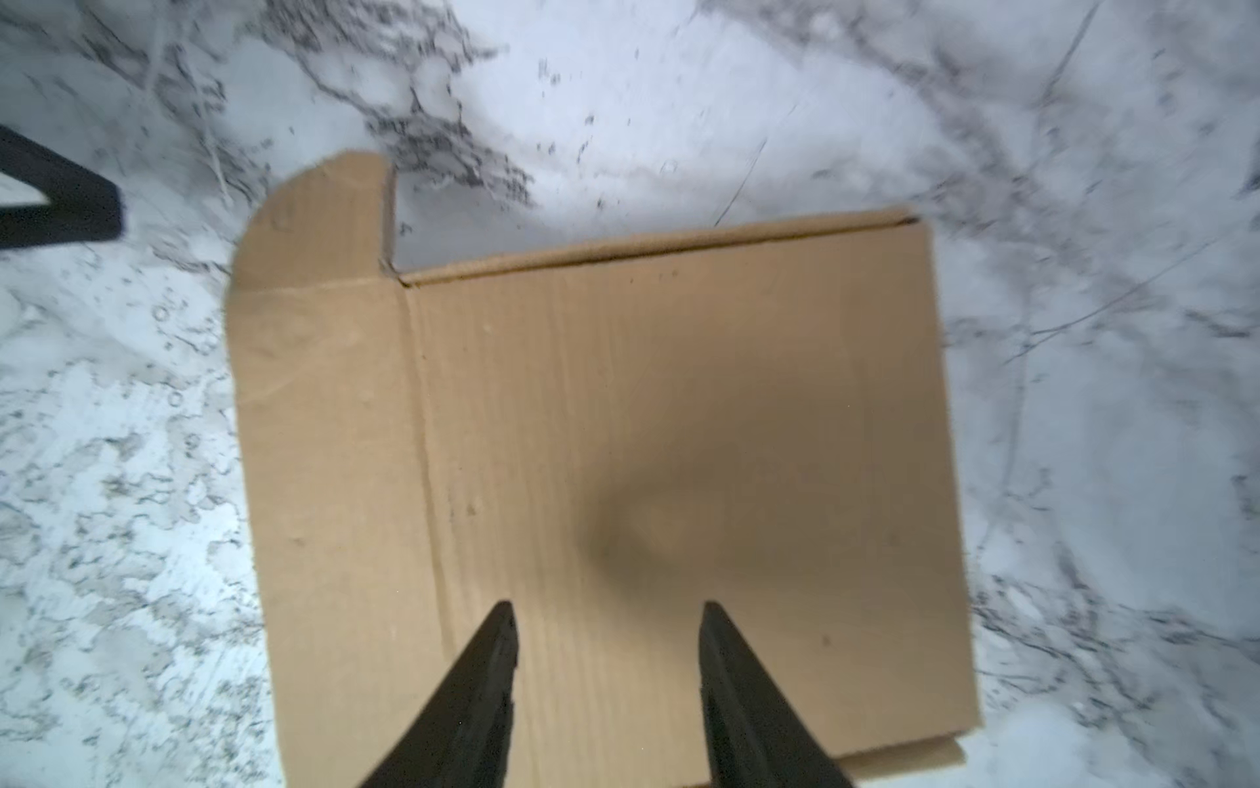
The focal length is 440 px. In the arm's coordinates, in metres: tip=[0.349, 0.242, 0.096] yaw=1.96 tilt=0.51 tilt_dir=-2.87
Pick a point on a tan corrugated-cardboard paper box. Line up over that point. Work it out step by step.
Tan corrugated-cardboard paper box: at (614, 410)
Going straight down, the gripper lands at: (610, 577)
Error right in the picture: about 0.001 m
Error up in the picture: about 0.045 m
Picture right, in the arm's axes = (cos(yaw), sin(yaw)) = (cos(1.96), sin(1.96)) = (-0.379, 0.925)
Picture up, in the arm's axes = (-sin(yaw), cos(yaw)) = (-0.925, -0.379)
Move = error right * picture right + error up * picture up = 0.001 * (-0.379, 0.925) + 0.045 * (-0.925, -0.379) = (-0.042, -0.016) m
Target = tip + move = (0.349, 0.242) + (-0.042, -0.016) = (0.307, 0.226) m
Distance to move = sqrt((-0.042)^2 + (-0.016)^2) = 0.045 m
Lined up before moving (within 0.02 m)? 0.045 >= 0.02, so no
